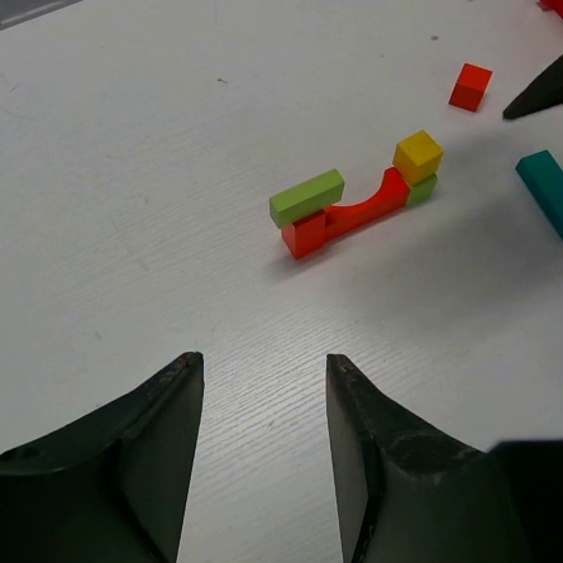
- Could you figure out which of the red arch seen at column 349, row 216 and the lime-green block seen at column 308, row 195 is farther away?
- The red arch.
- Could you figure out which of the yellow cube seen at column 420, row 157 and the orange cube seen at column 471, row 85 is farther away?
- The orange cube.
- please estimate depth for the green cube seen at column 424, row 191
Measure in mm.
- 392 millimetres.
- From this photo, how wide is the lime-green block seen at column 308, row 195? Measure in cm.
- 2.2 centimetres.
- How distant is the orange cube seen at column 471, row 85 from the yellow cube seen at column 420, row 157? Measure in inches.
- 4.5 inches.
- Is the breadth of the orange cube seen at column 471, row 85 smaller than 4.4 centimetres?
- Yes.
